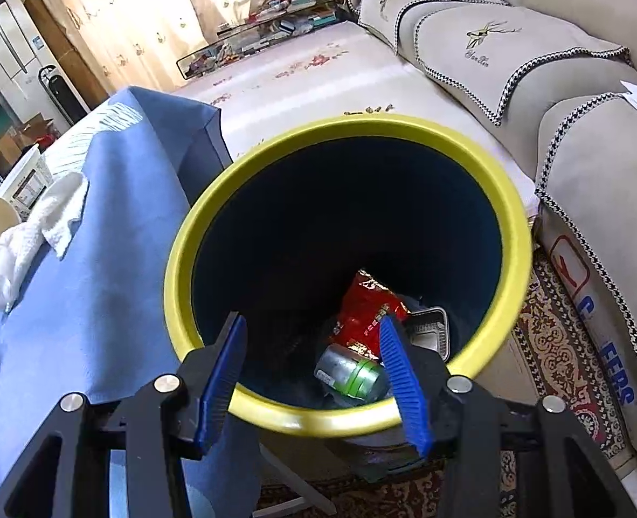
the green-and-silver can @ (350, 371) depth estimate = 33.8 cm.
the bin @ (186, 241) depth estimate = 22.6 cm.
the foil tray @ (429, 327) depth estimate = 35.4 cm.
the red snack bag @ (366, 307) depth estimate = 38.2 cm.
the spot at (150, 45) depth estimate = 202.0 cm.
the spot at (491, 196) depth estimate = 18.0 cm.
